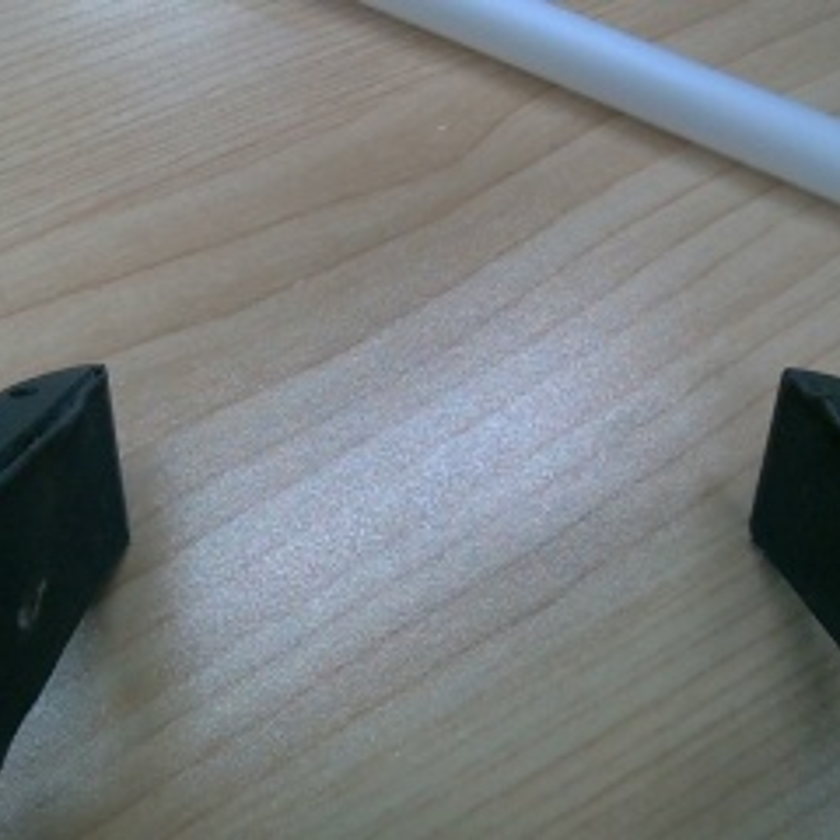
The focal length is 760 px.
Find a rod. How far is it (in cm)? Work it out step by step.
Position in the image: (771, 141)
Opposite edges: (746, 164), (774, 96)
Size in pixels = sqrt((774 - 746)**2 + (164 - 96)**2) = 74 px
Actual size ~ 1.2 cm
Distance = focal length * actual size / size in pixels = 760 * 1.2 / 74 = 12.3 cm
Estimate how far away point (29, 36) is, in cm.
13.8
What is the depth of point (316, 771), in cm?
8.9
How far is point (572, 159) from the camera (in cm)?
12.8
